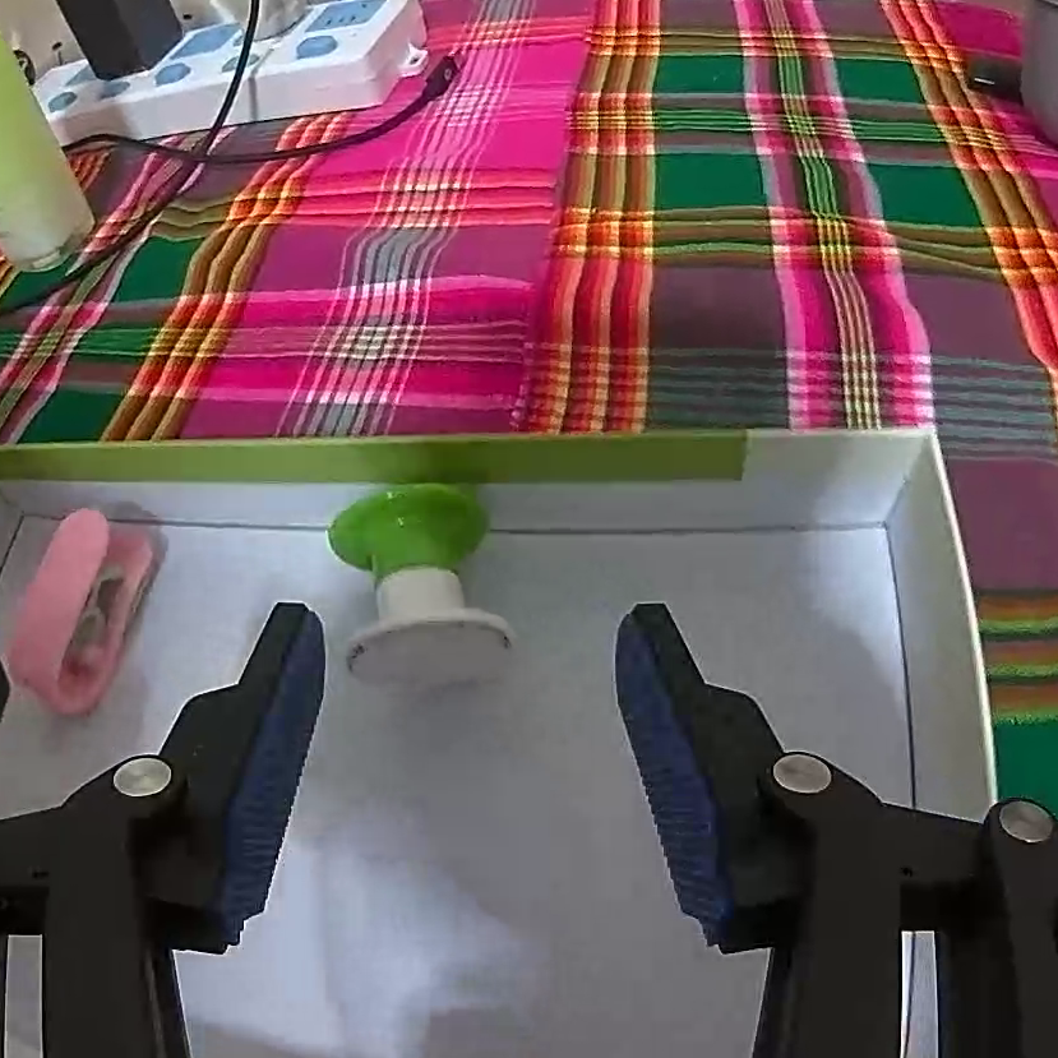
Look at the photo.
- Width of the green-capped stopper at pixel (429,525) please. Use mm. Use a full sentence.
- The breadth of the green-capped stopper at pixel (429,525) is about 16 mm.
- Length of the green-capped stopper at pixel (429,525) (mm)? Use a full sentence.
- Tip to tip, the green-capped stopper at pixel (429,525) measures about 32 mm.
